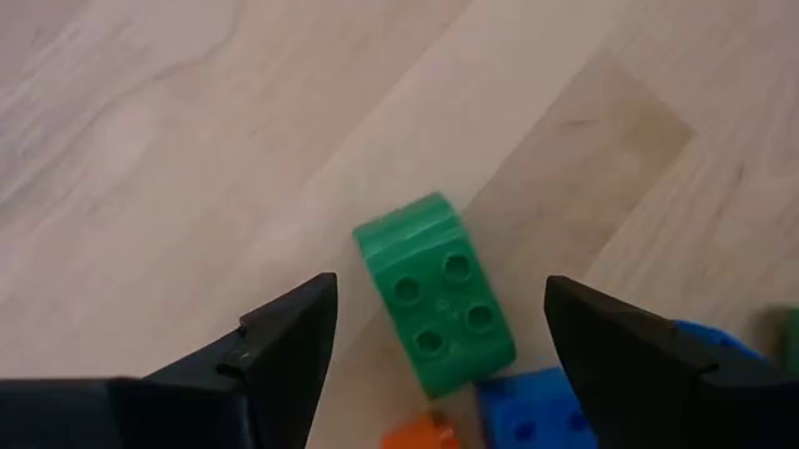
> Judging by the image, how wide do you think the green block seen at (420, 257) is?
3.1 cm
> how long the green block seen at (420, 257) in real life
5.9 cm
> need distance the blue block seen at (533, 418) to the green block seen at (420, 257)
6.1 cm
